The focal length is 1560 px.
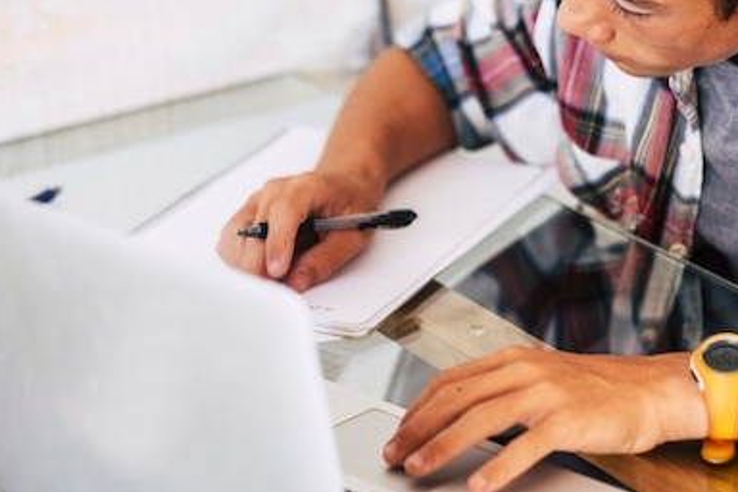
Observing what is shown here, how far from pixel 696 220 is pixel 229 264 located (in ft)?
1.54

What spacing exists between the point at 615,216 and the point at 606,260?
21cm

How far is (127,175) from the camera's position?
5.60ft

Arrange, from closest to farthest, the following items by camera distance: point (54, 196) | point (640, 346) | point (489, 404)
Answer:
1. point (489, 404)
2. point (640, 346)
3. point (54, 196)

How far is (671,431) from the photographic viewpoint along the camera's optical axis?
111 centimetres

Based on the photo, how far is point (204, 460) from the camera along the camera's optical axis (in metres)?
0.88

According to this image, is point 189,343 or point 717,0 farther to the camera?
point 717,0

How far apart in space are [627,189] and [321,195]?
348mm

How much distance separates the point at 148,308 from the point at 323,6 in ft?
4.36

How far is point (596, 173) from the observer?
1607 mm

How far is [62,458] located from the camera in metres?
1.00

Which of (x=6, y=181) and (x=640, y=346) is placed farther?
(x=6, y=181)

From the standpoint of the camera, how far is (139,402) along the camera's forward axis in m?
0.90

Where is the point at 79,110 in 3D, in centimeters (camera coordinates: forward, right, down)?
(191, -35, -16)

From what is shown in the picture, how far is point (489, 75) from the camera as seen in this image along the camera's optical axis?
164cm

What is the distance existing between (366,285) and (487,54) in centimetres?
38

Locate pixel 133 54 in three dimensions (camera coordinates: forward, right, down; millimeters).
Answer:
(1930, -290, -236)

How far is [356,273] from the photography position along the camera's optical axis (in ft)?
4.56

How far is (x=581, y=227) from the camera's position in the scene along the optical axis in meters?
1.49

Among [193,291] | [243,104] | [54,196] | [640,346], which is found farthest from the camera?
[243,104]

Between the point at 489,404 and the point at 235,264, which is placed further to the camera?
the point at 235,264

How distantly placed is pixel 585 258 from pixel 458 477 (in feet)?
1.36

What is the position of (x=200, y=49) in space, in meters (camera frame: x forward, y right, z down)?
(2.00, -0.21, -0.25)
